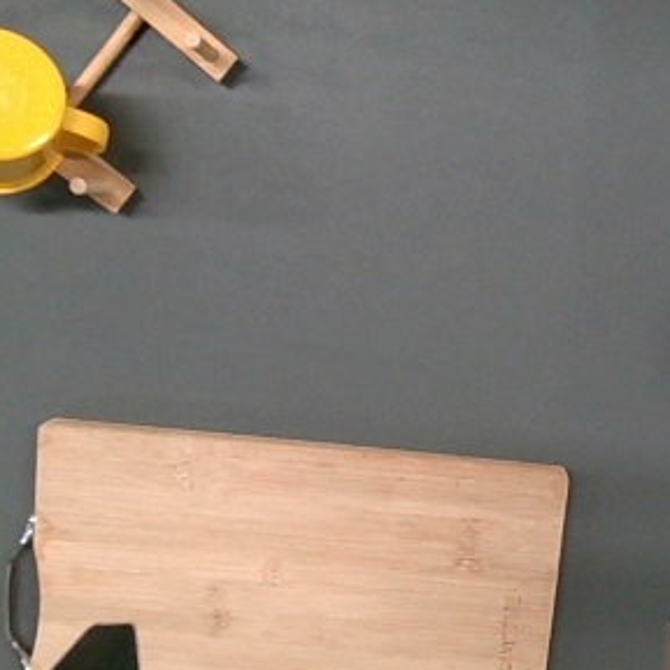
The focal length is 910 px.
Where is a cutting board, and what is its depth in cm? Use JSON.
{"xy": [340, 606], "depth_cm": 57.4}
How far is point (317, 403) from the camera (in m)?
0.571
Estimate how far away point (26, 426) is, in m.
0.569
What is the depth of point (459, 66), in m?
0.548
